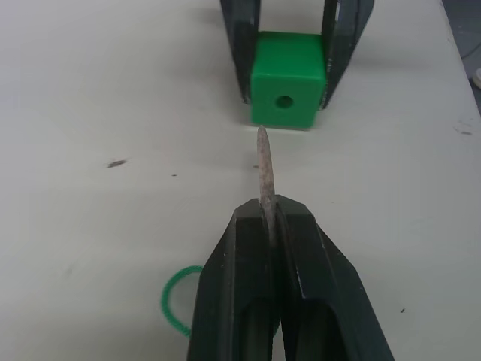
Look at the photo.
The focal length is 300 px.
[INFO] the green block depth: 112 millimetres
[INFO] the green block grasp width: 28 millimetres
